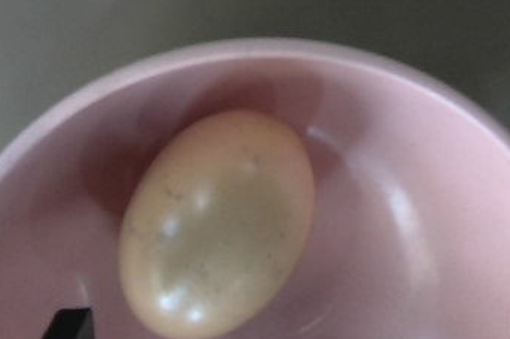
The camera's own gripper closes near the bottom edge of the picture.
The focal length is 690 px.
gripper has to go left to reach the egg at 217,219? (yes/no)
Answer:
yes
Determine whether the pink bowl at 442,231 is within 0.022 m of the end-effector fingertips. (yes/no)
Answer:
no
